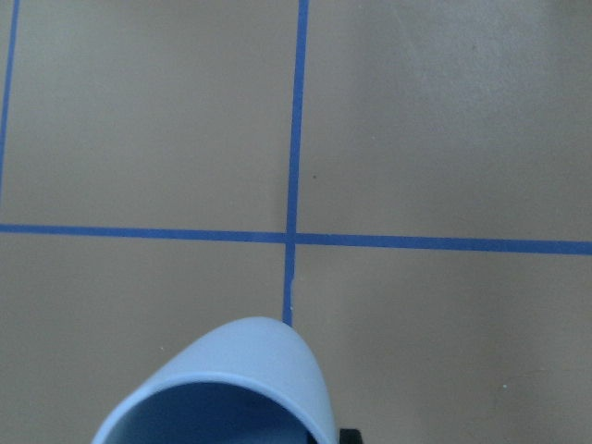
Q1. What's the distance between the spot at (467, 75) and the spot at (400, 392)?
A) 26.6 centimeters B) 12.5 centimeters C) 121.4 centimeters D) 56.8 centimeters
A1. A)

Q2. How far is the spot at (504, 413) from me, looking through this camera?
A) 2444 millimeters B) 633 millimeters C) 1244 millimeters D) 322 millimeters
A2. D)

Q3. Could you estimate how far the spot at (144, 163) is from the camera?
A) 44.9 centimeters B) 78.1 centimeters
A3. A)

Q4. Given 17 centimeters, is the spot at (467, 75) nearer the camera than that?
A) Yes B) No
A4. B)

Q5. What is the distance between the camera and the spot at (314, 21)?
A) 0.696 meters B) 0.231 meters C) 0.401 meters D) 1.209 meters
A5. C)

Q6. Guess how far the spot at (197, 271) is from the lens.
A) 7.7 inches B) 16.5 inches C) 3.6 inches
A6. B)

